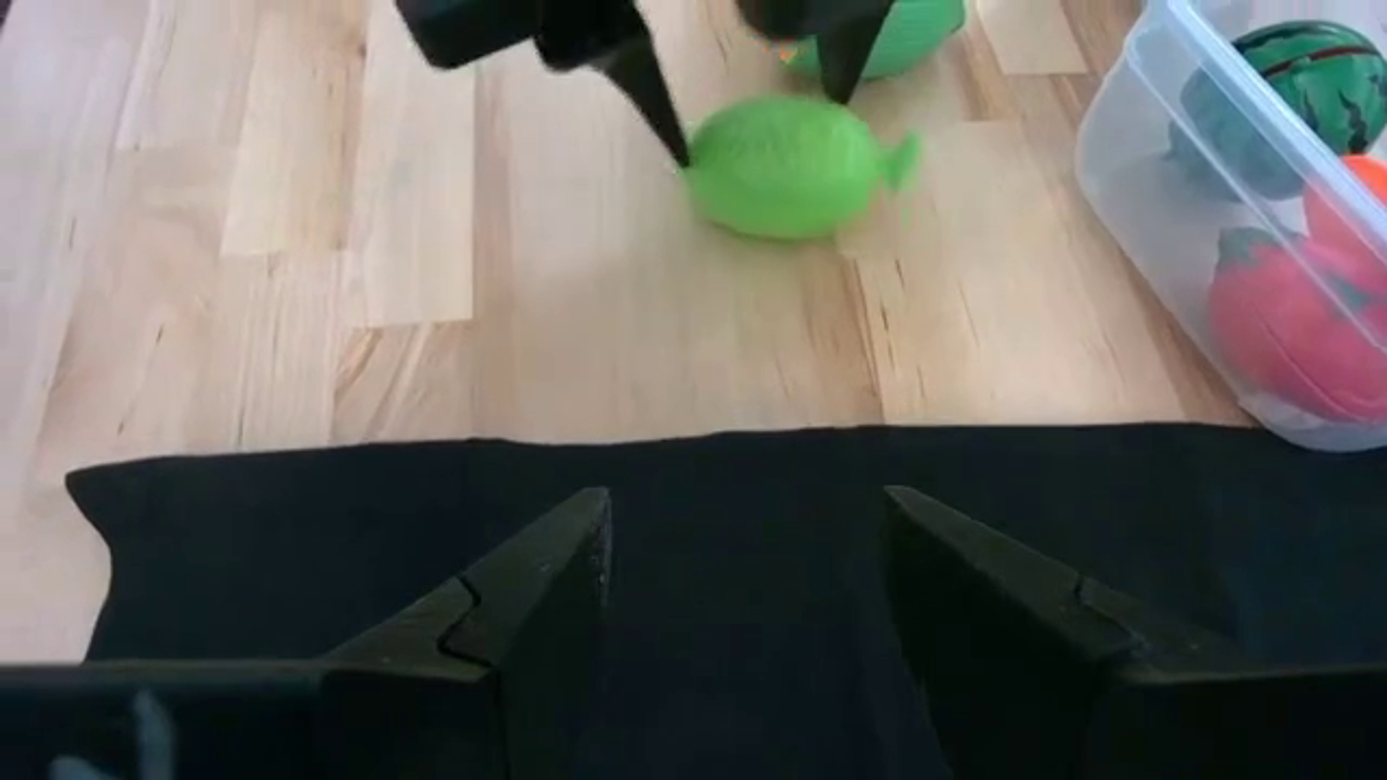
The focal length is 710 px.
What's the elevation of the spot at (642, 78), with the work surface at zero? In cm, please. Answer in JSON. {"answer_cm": 6.6}
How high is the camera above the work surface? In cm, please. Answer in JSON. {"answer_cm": 22.1}
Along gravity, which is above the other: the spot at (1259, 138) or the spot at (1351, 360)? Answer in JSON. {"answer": "spot at (1259, 138)"}
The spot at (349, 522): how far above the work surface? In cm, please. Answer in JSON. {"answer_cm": 2.0}
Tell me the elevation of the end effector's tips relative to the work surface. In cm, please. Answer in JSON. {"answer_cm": 11.5}
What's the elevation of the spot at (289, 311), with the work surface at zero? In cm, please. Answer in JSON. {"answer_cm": 0.0}
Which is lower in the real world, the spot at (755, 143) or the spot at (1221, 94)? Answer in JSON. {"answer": "spot at (755, 143)"}
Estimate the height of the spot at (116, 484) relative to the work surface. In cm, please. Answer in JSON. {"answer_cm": 1.7}
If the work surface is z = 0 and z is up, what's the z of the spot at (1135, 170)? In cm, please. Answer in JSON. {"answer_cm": 2.8}
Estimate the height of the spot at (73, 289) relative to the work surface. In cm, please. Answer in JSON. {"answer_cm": 0.0}
